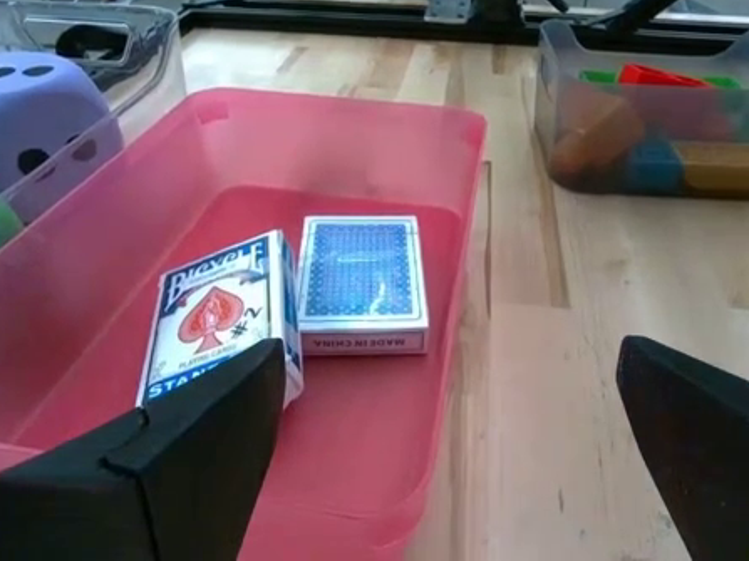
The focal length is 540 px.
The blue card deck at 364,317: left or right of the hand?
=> Left
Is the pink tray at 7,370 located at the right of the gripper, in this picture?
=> No
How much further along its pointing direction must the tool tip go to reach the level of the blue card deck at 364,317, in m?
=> 0.14 metres
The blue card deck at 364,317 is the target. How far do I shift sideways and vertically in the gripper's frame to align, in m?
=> Left by 0.03 metres / down by 0.06 metres
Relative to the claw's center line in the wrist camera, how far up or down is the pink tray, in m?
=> Down by 0.06 metres
